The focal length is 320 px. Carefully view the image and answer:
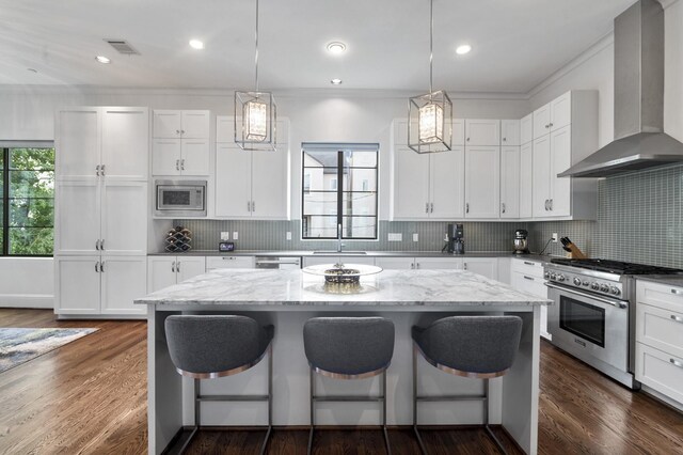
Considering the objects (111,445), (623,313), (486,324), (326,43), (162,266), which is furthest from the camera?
(162,266)

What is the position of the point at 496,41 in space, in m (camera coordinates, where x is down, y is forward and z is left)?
(-1.90, 3.23, -1.58)

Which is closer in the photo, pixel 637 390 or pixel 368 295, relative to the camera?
pixel 368 295

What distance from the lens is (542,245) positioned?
14.1 feet

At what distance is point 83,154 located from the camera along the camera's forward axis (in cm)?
396

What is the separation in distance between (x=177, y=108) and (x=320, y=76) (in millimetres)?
2142

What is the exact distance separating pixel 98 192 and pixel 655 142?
572 cm

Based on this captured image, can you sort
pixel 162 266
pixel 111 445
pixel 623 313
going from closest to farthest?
pixel 111 445, pixel 623 313, pixel 162 266

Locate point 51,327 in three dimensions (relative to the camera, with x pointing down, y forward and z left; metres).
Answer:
(1.20, 3.83, 3.49)

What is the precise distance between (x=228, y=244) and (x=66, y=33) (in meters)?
2.72

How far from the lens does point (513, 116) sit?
4.56 m

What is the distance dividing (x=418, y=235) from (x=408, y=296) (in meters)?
3.02

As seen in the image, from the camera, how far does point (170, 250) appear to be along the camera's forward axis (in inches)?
170

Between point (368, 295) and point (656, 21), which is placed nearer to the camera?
point (368, 295)

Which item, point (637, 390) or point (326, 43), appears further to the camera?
point (326, 43)

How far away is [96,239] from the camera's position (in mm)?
3979

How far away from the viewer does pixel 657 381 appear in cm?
227

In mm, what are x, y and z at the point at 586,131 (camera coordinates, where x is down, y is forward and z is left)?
(-1001, 3326, -2568)

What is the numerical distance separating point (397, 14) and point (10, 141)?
18.3 ft

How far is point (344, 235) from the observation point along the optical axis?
4.73 m

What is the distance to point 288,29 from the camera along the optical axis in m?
3.04

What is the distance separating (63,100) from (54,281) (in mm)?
2551

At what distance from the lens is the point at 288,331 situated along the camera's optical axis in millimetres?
1940
